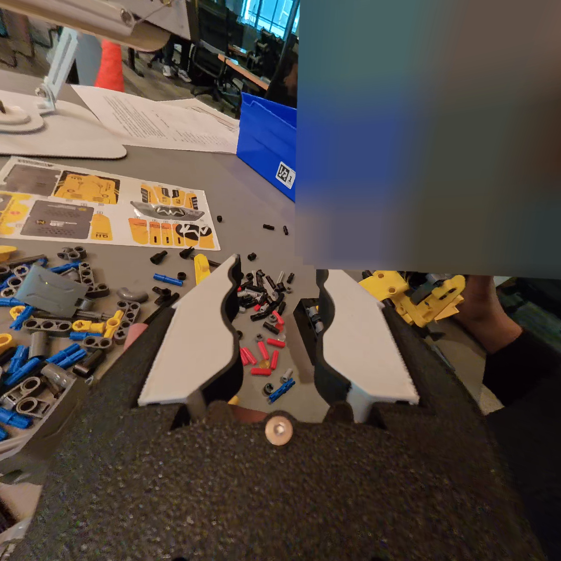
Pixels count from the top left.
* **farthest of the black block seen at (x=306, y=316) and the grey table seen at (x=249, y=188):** The grey table.
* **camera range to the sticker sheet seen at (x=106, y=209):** 24.1 cm.
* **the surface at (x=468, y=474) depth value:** 4.9 cm.
